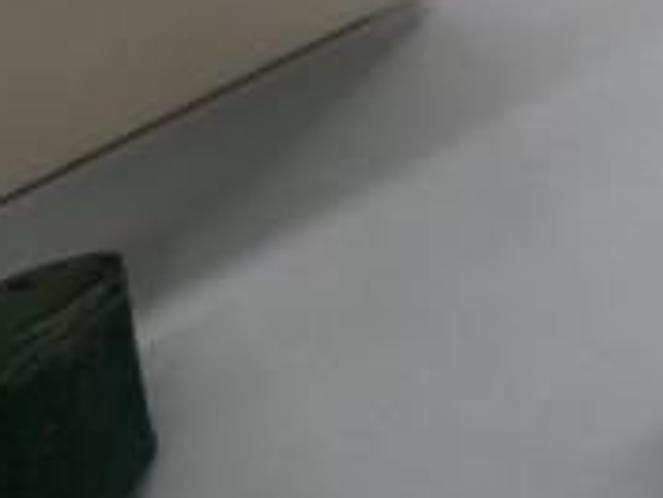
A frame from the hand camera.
lens-to-pixel [408, 273] distance: 95 mm.
pixel [24, 111] depth estimate: 104 mm.
viewer distance to pixel [295, 356]: 93 mm.
pixel [84, 111] observed depth: 109 mm.
pixel [427, 496] depth estimate: 83 mm.
pixel [355, 303] observed depth: 95 mm.
pixel [24, 111]–pixel [495, 69] distance: 61 mm.
